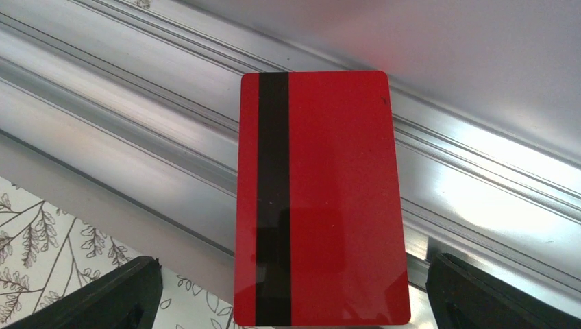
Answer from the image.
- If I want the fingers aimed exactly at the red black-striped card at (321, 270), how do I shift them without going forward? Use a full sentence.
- Move 7 millimetres to the right and 3 millimetres up to align with the red black-striped card.
